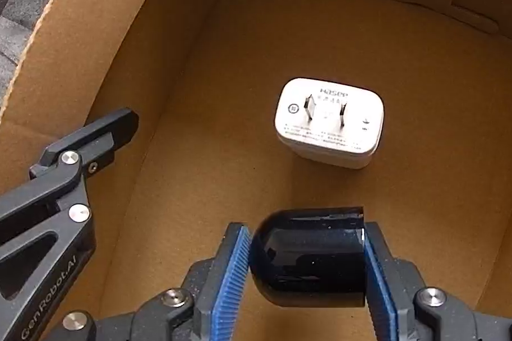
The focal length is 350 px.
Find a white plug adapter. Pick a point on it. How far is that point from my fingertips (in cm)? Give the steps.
Where the fingertips would meet: pixel (306, 238), depth ≈ 12.9 cm
White plug adapter: pixel (327, 121), depth ≈ 13.4 cm
Forward = object depth - fingertip depth = 13.4 - 12.9 = 0.5 cm
Right of the fingertips ≈ 0.8 cm
Down from the fingertips ≈ -4.5 cm
Distance = √(forward² + right² + down²) = √(0.5² + 0.8² + (-4.5)²) = 4.6 cm
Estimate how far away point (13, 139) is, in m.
0.095
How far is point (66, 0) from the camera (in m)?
0.099
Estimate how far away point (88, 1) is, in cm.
10.8
